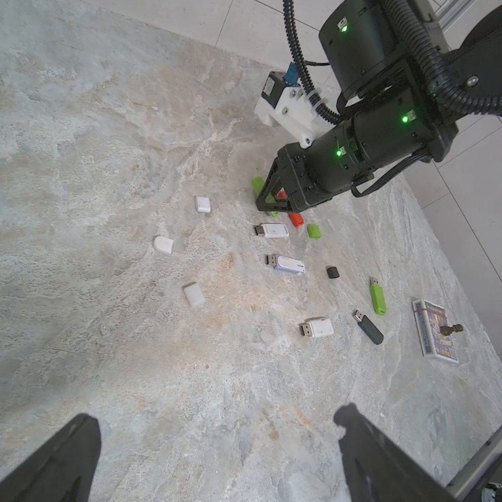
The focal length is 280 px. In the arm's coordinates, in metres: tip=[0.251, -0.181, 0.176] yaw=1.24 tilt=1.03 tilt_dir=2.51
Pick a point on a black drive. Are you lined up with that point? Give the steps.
Black drive: pixel (370, 329)
Spot straight below the gripper: (131, 424)
Error right in the picture ≈ 0.306 m
Error up in the picture ≈ 0.106 m
Picture right, in the arm's axes = (cos(yaw), sin(yaw)) = (cos(1.24), sin(1.24)) = (0.325, 0.946)
Picture up, in the arm's axes = (-sin(yaw), cos(yaw)) = (-0.946, 0.325)
Move = error right * picture right + error up * picture up = 0.306 * (0.325, 0.946) + 0.106 * (-0.946, 0.325) = (-0.001, 0.324) m
Target = tip + move = (0.251, -0.181) + (-0.001, 0.324) = (0.250, 0.143) m
Length of the move = sqrt((-0.001)^2 + 0.324^2) = 0.324 m
Lined up (within 0.02 m)? 0.324 >= 0.02, so no
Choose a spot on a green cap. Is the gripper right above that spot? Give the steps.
Green cap: pixel (314, 230)
Spot straight below the gripper: (131, 424)
Error right in the picture ≈ 0.226 m
Error up in the picture ≈ 0.231 m
Picture right, in the arm's axes = (cos(yaw), sin(yaw)) = (cos(1.24), sin(1.24)) = (0.325, 0.946)
Picture up, in the arm's axes = (-sin(yaw), cos(yaw)) = (-0.946, 0.325)
Move = error right * picture right + error up * picture up = 0.226 * (0.325, 0.946) + 0.231 * (-0.946, 0.325) = (-0.145, 0.289) m
Target = tip + move = (0.251, -0.181) + (-0.145, 0.289) = (0.106, 0.108) m
Length of the move = sqrt((-0.145)^2 + 0.289^2) = 0.323 m
Lined up (within 0.02 m)? 0.323 >= 0.02, so no
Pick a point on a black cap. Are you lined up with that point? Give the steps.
Black cap: pixel (331, 273)
Spot straight below the gripper: (131, 424)
Error right in the picture ≈ 0.249 m
Error up in the picture ≈ 0.173 m
Picture right, in the arm's axes = (cos(yaw), sin(yaw)) = (cos(1.24), sin(1.24)) = (0.325, 0.946)
Picture up, in the arm's axes = (-sin(yaw), cos(yaw)) = (-0.946, 0.325)
Move = error right * picture right + error up * picture up = 0.249 * (0.325, 0.946) + 0.173 * (-0.946, 0.325) = (-0.083, 0.292) m
Target = tip + move = (0.251, -0.181) + (-0.083, 0.292) = (0.168, 0.111) m
Length of the move = sqrt((-0.083)^2 + 0.292^2) = 0.304 m
Lined up (within 0.02 m)? 0.304 >= 0.02, so no
